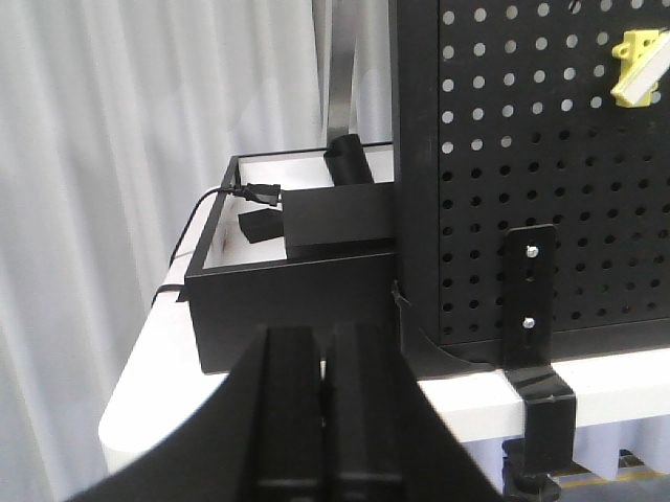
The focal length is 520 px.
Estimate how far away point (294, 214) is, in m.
0.342
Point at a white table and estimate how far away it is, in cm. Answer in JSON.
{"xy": [156, 398], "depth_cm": 32.9}
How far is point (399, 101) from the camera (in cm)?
26.9
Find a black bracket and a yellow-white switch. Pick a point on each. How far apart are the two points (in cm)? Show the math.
Black bracket: pixel (537, 314), depth ≈ 31.1 cm
Yellow-white switch: pixel (639, 68), depth ≈ 25.9 cm
Gap in the image plane ≈ 13.4 cm
Depth gap = 31.1 − 25.9 = 5.2 cm
Straight-line distance = √(gap in the image plane² + depth gap²) = √(13.4² + 5.2²) = 14.4 cm
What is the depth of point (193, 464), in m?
0.066
